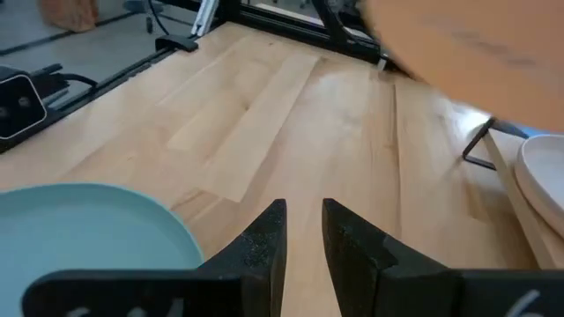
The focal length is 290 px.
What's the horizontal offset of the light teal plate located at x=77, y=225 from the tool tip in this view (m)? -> 0.151 metres left
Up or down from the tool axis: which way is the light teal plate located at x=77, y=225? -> down
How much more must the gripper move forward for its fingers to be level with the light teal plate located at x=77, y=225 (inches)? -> 2.8 inches
